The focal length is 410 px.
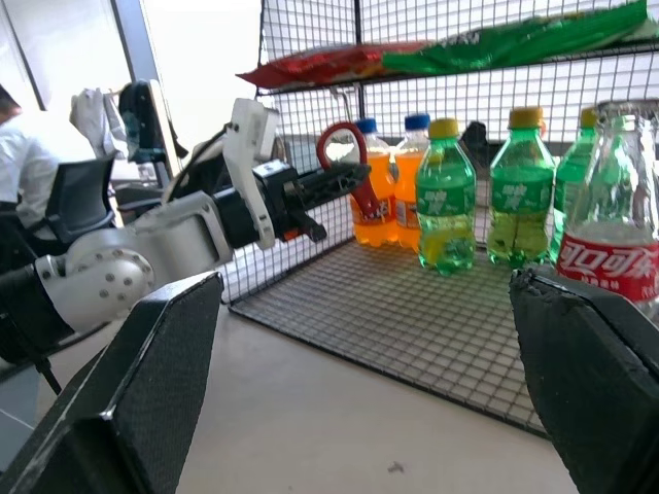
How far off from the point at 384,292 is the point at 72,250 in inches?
10.85

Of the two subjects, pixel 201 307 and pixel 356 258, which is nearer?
pixel 201 307

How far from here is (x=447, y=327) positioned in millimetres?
344

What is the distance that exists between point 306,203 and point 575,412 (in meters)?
0.291

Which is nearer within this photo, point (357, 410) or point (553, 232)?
point (357, 410)

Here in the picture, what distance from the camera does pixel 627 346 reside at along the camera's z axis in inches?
2.50

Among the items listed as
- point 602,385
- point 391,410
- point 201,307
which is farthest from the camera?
point 391,410

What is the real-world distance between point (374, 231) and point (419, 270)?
9.5 centimetres

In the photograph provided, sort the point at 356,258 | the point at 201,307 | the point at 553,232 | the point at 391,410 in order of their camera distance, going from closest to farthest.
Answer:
the point at 201,307 → the point at 391,410 → the point at 553,232 → the point at 356,258

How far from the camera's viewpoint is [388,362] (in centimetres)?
31.1

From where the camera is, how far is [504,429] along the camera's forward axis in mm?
245

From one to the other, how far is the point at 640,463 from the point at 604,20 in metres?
0.234

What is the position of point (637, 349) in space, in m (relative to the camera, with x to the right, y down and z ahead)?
(0.048, 0.016, 0.062)

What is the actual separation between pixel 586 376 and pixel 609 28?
0.219m

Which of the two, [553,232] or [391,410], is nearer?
[391,410]

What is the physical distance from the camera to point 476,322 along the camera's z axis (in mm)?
347

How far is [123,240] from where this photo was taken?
0.292 metres

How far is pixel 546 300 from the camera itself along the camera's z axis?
0.082m

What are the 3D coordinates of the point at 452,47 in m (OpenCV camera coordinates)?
(0.084, -0.132, 0.266)

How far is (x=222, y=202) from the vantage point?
1.058 ft

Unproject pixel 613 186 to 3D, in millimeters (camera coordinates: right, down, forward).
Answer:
(160, -34, 223)

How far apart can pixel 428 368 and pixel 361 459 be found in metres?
0.089

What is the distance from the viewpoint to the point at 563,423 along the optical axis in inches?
2.99
